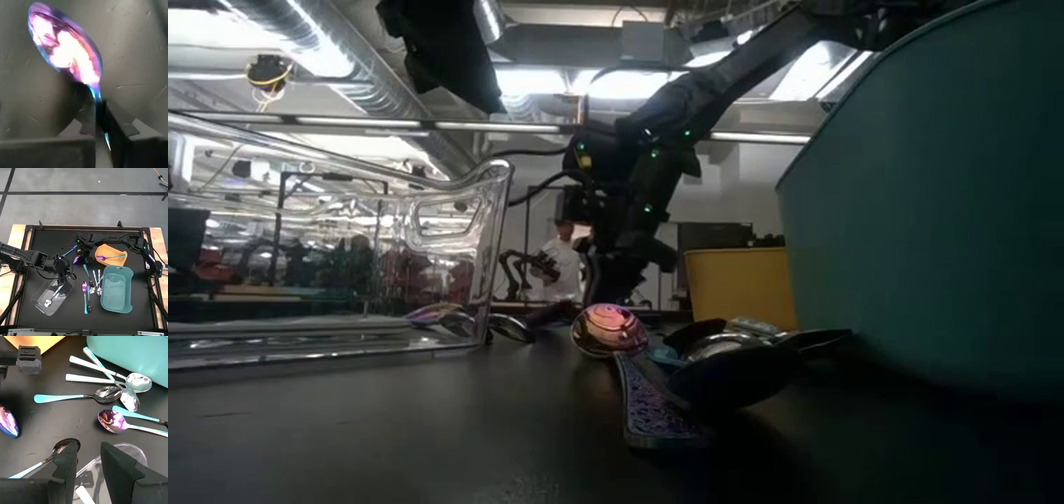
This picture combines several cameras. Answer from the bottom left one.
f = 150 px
In which lateral direction, left or right, does the purple-bowled spoon at (113, 422) sit relative to the gripper?
Answer: right
L/R offset to the teal-handled spoon at (75, 396) from the tips?
Answer: 0.9 centimeters to the left
